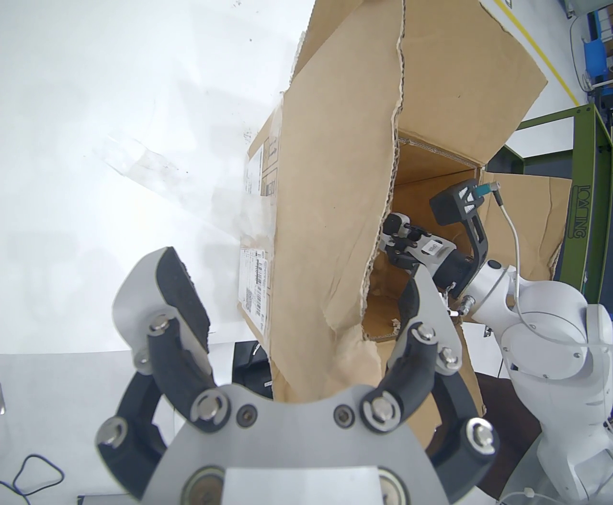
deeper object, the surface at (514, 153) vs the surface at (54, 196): surface at (514, 153)
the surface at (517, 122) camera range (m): 0.26
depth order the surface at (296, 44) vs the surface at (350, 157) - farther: surface at (296, 44)
